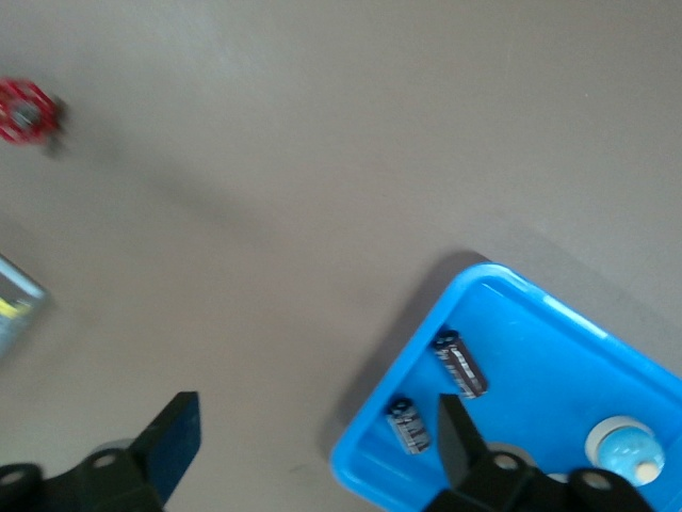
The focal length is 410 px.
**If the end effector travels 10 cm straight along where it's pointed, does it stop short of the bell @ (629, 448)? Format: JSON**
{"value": true}

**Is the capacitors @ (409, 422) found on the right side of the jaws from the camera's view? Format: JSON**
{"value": true}

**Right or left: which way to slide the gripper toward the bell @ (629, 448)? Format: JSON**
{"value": "right"}

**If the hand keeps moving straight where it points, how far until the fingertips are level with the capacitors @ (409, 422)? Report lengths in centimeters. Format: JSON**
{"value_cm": 21.5}

